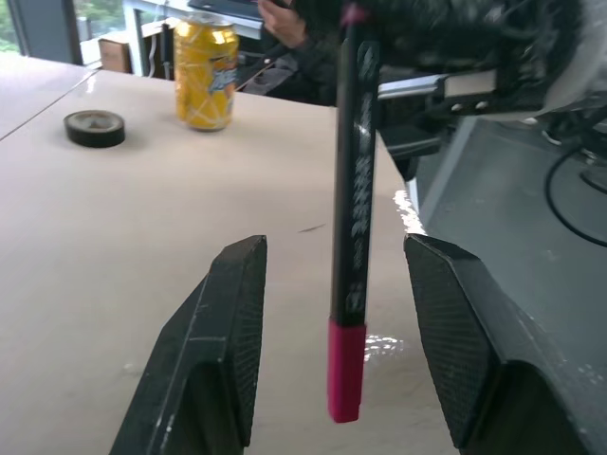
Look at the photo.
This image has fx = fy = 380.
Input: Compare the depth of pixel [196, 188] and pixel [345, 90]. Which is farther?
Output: pixel [196, 188]
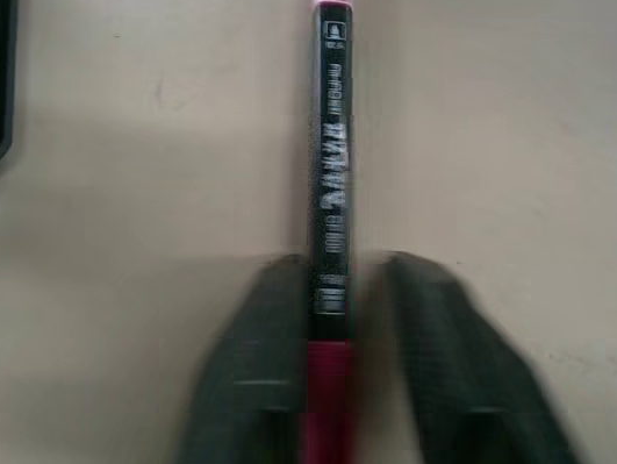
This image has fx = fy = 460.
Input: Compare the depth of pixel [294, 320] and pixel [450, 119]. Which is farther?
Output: pixel [450, 119]
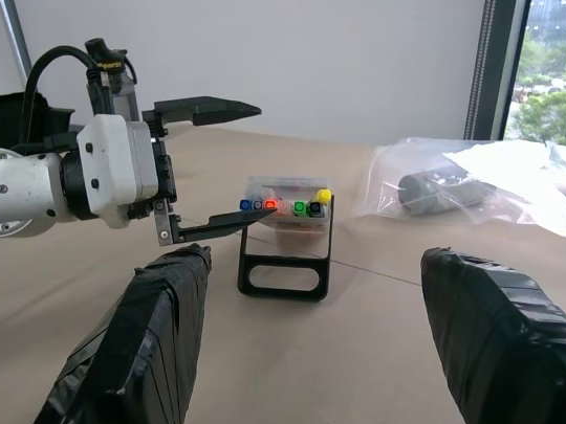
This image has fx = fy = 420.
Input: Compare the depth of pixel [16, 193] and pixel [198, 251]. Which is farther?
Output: pixel [16, 193]
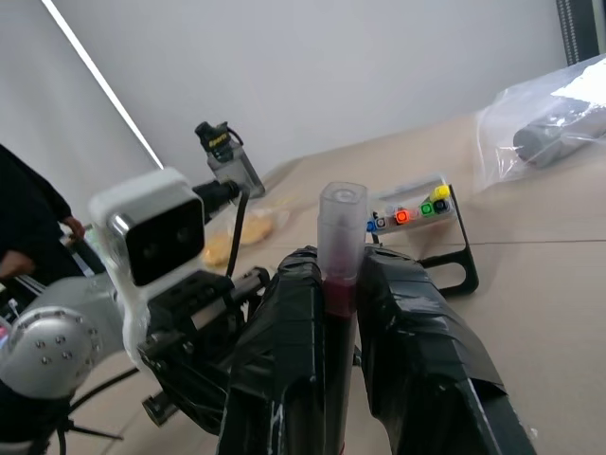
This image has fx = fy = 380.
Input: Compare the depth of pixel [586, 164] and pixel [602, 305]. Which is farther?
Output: pixel [586, 164]
